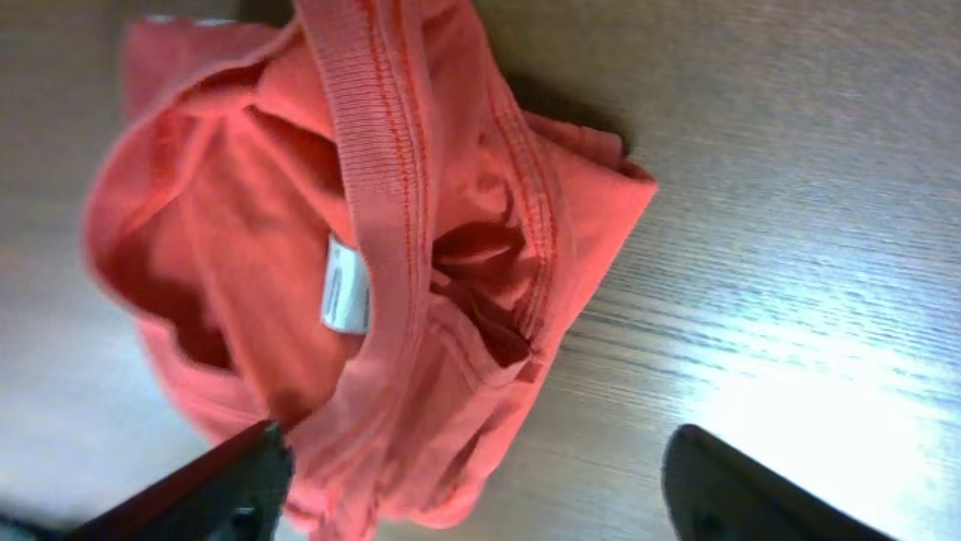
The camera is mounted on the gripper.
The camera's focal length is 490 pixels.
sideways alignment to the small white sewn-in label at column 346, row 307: 0.04m to the left
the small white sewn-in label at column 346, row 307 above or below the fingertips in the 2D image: above
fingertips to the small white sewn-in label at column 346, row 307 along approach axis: 0.07m
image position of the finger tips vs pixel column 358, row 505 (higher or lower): higher
